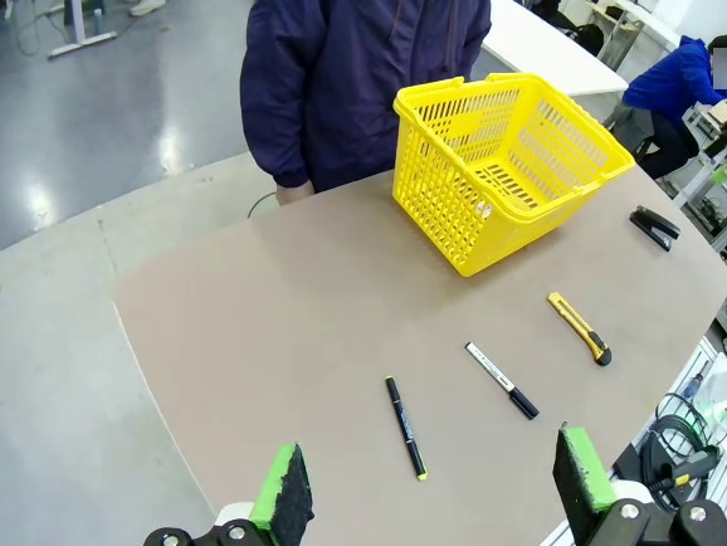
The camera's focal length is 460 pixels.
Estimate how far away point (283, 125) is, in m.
0.775
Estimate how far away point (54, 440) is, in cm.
109.2
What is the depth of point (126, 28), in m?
2.264
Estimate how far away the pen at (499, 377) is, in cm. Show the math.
True size ≈ 13.7 cm
Opposite edges: (468, 342), (534, 416)
Apparent size = sqrt((534 - 468)^2 + (416 - 342)^2) = 99 px
Depth = focal length * true size / apparent size = 460 * 13.7 / 99 = 63.7 cm
